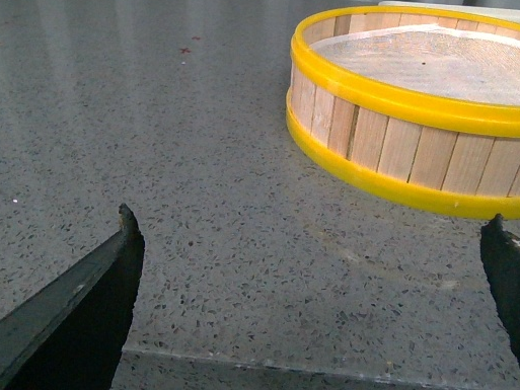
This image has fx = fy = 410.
From where this photo was taken, how far away is the yellow-rimmed steamer basket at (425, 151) (mm)? It's about 213 mm away.
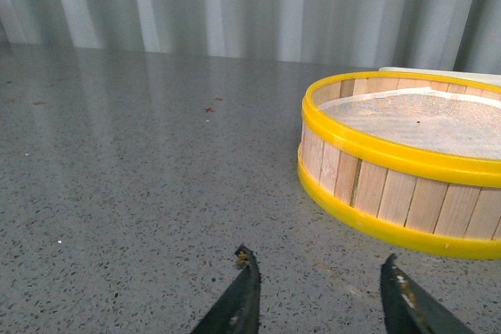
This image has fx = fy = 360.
From where this photo was taken, how far away is the yellow-rimmed steamer basket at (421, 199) (mm)? It's about 213 mm away.
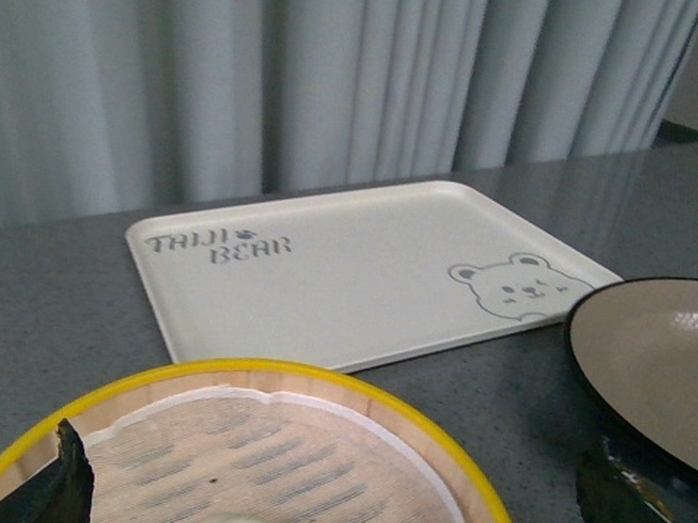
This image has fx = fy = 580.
From where this photo was taken, how far away is the yellow-rimmed steamer basket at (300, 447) (mm)? It's about 302 mm away.
